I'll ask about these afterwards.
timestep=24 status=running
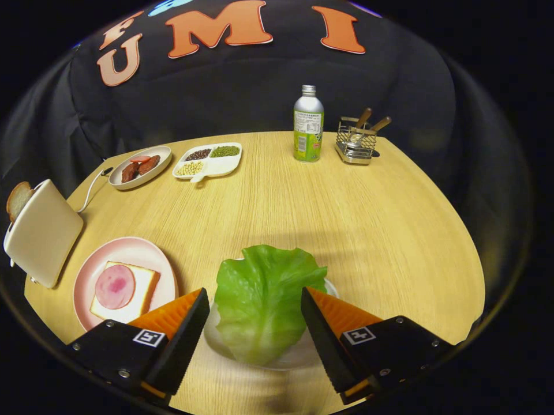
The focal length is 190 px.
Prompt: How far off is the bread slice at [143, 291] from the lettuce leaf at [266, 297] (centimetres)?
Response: 16.6 centimetres

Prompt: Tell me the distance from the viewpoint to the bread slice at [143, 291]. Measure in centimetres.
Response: 17.2 centimetres

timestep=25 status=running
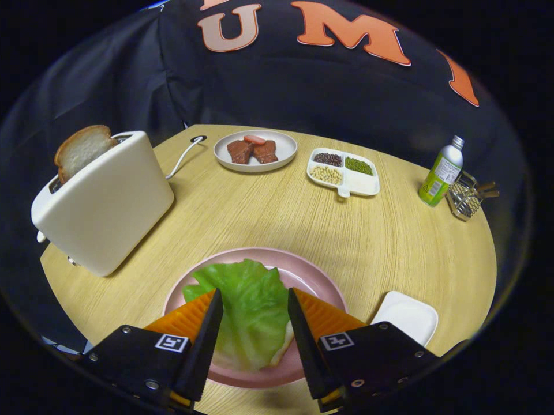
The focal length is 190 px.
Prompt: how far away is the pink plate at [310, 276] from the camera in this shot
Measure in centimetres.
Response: 21.0 centimetres

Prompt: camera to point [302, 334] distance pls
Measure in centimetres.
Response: 7.8 centimetres

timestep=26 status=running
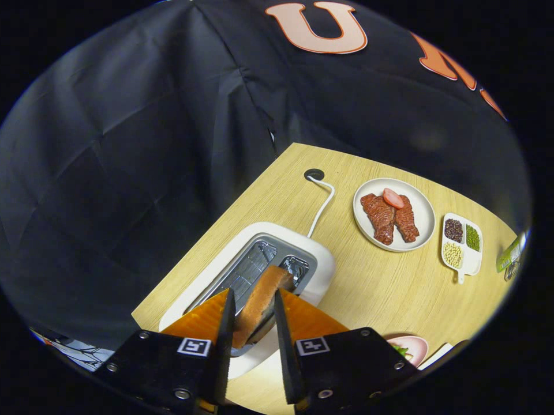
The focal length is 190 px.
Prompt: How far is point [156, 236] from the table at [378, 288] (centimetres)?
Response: 83.1 centimetres

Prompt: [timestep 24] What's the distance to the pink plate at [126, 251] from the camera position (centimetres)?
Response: 22.4 centimetres

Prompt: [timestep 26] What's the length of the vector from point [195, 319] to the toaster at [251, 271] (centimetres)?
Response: 11.1 centimetres

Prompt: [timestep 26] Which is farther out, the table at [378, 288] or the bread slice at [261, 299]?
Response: The table

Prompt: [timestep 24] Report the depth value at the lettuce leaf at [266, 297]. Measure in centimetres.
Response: 13.6 centimetres

